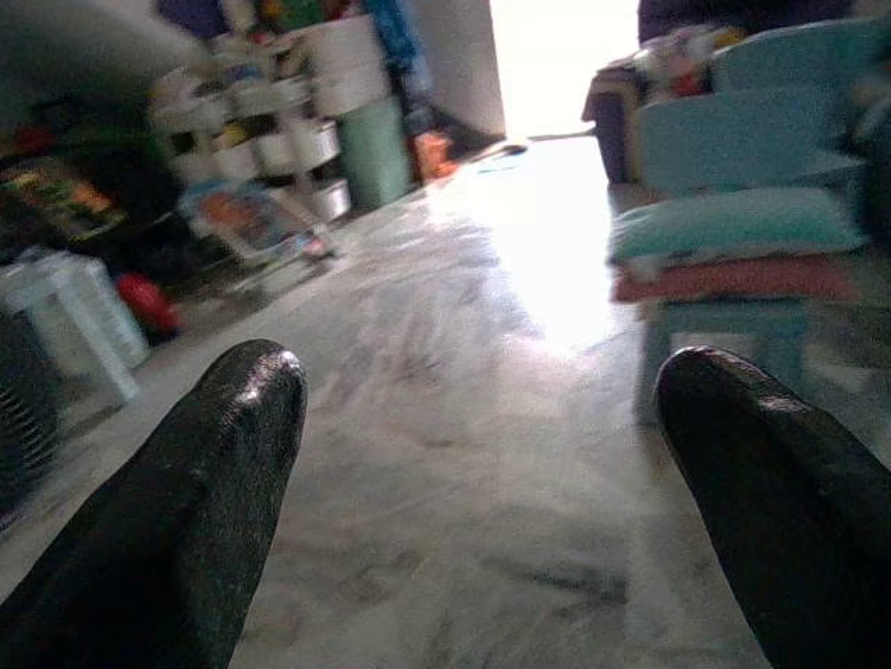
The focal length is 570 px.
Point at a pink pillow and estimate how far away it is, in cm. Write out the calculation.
Position in the image: (790, 275)
Opposite edges: (734, 261), (735, 296)
Span in pixels = √((735 - 734)² + (296 - 261)²) = 35 px
Actual span ≈ 6.8 cm
Distance from the camera = focal length × actual span / span in pixels = 570 × 6.8 / 35 = 110.7 cm
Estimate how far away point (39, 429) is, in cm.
60.6
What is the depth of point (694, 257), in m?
1.111
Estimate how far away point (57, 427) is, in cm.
62.4
